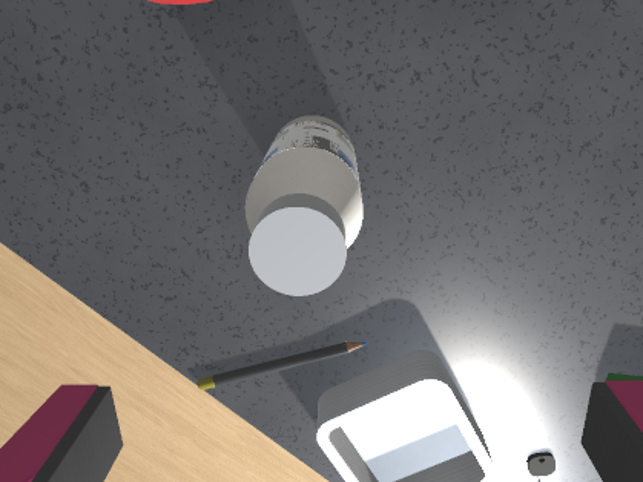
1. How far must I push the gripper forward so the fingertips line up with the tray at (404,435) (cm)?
18.7
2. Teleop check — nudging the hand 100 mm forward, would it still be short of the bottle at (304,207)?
nope
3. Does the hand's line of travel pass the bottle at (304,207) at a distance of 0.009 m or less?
nope
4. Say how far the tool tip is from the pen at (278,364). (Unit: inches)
8.7
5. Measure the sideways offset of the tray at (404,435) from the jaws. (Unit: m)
right: 0.038
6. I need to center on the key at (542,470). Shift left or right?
right
